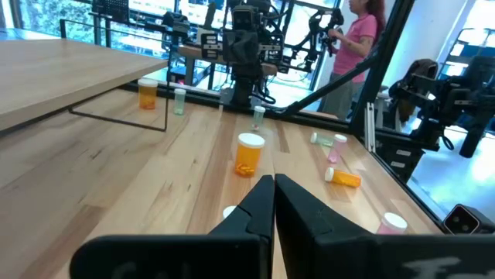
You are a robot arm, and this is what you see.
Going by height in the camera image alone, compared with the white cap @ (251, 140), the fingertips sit lower.
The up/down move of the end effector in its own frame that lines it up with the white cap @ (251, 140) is 3 in down.
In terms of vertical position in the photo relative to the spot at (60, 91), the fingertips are further down.
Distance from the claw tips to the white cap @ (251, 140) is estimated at 12 in.
